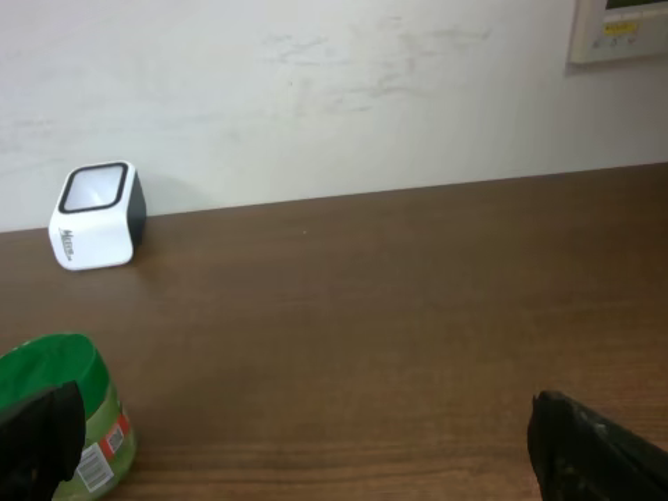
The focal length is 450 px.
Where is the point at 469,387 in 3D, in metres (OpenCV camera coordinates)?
(0.093, 0.095, 0.322)

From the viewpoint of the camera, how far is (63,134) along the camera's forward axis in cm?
55.9

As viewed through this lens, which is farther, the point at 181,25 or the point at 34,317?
the point at 181,25

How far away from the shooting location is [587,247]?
0.476 metres

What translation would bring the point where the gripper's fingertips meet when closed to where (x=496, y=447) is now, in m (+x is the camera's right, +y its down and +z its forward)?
(0.106, 0.085, 0.187)

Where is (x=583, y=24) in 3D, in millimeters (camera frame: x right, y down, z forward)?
(285, -260, 540)

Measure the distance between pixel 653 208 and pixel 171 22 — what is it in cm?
58.9

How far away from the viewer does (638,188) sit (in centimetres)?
58.6

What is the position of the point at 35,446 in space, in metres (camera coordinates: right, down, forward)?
(-0.053, 0.035, 0.075)

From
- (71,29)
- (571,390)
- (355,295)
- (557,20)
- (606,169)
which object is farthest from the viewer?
(606,169)

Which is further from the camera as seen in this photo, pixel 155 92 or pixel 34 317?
pixel 155 92

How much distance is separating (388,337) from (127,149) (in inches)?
16.95

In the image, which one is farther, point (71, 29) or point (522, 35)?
point (522, 35)

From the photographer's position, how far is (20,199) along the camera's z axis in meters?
0.599

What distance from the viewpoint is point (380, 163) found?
2.025ft

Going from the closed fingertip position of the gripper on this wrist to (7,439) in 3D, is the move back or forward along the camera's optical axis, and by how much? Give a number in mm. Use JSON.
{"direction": "back", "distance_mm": 26}

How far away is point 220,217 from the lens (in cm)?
60.4

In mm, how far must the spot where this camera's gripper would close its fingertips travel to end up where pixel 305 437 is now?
216

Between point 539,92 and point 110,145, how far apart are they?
0.555 meters

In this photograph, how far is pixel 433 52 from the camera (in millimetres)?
550

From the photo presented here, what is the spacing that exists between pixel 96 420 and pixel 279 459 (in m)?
0.111

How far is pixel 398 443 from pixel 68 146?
0.548m

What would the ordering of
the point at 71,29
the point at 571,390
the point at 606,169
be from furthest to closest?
the point at 606,169 > the point at 71,29 > the point at 571,390

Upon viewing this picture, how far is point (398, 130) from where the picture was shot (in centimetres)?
59.6

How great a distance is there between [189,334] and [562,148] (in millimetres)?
536

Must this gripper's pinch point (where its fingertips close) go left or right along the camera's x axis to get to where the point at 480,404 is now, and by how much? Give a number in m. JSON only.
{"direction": "right", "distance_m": 0.106}

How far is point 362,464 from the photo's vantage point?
275 millimetres
